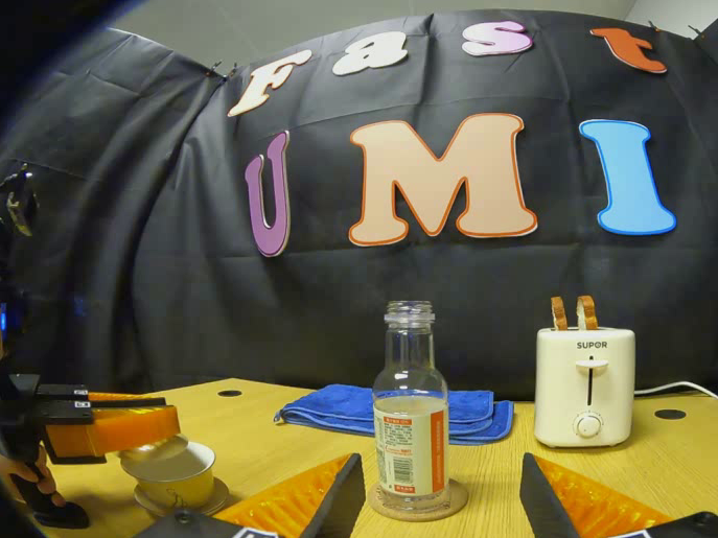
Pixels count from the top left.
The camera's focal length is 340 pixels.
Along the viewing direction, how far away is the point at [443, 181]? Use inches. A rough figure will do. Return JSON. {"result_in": 25}
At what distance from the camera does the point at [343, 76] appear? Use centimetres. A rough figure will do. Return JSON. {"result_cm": 82}
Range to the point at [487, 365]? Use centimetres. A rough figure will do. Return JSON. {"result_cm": 55}
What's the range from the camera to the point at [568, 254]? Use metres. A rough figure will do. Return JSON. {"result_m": 0.51}
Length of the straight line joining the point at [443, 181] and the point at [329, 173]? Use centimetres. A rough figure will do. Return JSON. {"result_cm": 27}
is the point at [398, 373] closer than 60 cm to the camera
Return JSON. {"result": true}
